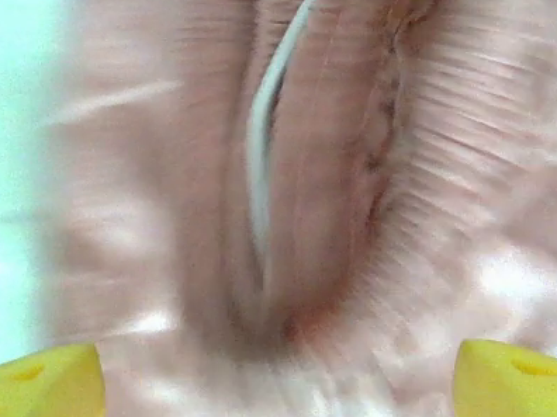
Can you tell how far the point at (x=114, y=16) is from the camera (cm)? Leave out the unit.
20.6

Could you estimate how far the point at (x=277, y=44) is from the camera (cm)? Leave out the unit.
21.3

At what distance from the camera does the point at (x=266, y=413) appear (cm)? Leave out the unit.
26.8

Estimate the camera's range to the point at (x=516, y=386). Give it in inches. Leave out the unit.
2.9

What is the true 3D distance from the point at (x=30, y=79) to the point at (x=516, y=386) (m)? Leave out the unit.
0.198

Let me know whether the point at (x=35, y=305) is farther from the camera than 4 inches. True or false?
True

